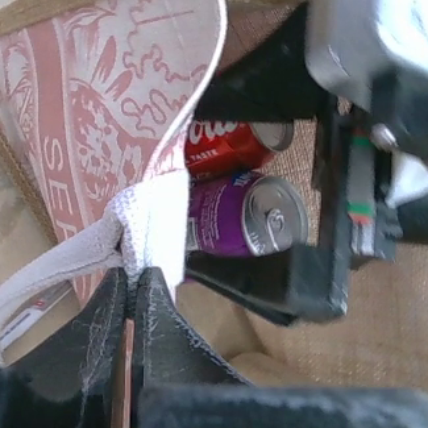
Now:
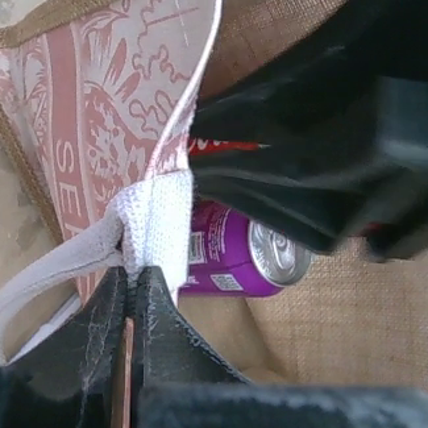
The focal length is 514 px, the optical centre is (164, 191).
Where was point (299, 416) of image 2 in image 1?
on the gripper
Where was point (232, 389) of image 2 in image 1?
on the gripper
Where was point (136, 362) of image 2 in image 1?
on the gripper
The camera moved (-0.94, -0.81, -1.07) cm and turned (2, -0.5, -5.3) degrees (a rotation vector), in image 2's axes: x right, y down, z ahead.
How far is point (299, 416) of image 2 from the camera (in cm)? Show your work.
Match in image 1: it moves with the camera, so can't triangulate
Depth ≈ 3.1 cm
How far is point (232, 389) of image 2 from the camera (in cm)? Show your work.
Match in image 1: it moves with the camera, so can't triangulate
Depth ≈ 3.3 cm
